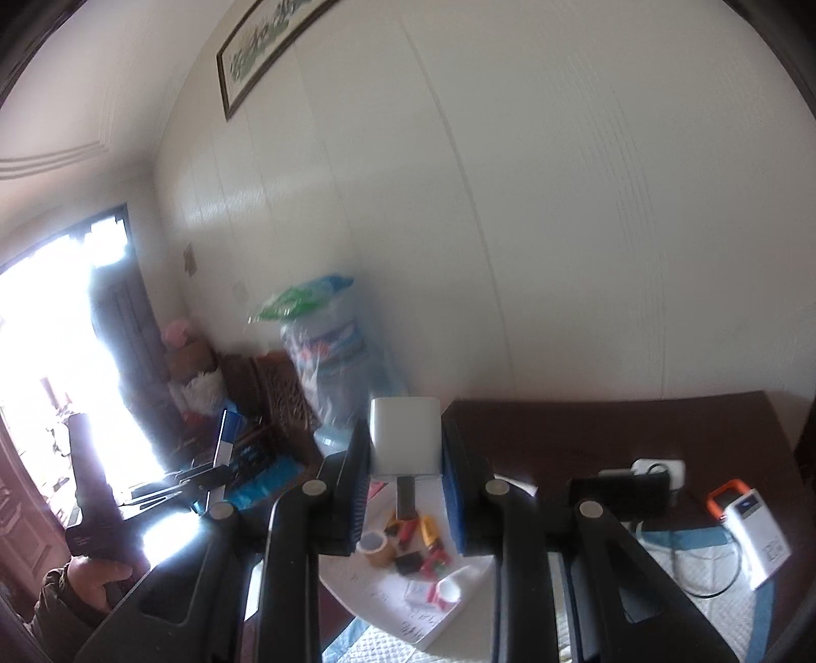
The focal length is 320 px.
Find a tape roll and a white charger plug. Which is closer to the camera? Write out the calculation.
Tape roll: at (376, 549), depth: about 39.9 cm
White charger plug: at (406, 441), depth: about 10.7 cm
Compare the depths: 10.7 < 39.9
Closer to the camera: white charger plug
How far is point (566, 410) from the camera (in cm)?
62.0
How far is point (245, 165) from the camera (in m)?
1.02
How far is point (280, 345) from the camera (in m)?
1.37
